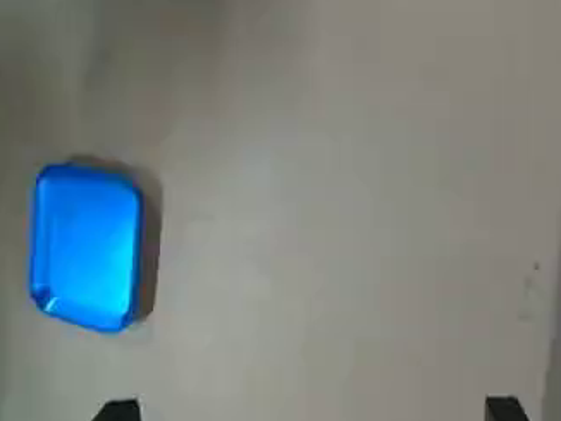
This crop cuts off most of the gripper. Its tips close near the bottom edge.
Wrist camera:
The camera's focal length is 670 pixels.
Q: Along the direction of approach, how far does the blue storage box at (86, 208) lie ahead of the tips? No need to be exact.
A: Roughly 295 mm.
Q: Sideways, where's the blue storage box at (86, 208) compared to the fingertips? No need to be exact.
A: 174 mm to the left.
